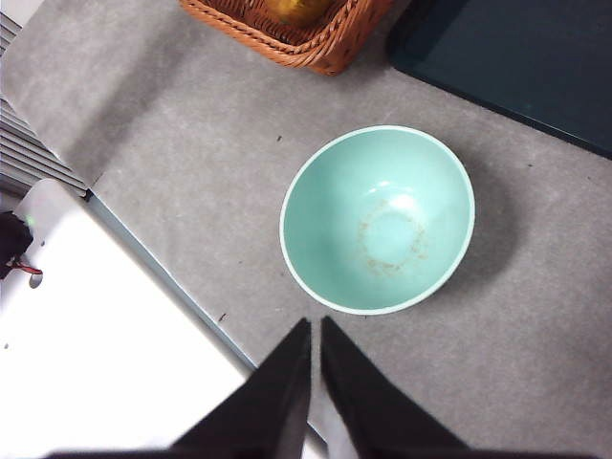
Prompt: Planning a pinch grasp: is the bowl @ column 377, row 214 narrower than the 20 centimeters finger gap? (yes/no)
Response: Yes

Prompt: Please tell me the depth of the bowl @ column 377, row 214 as seen from the camera. Use cm.
Response: 31.6

Prompt: Looking at this photo, what's the depth of the wicker basket @ column 323, row 47? Use cm.
Response: 30.6

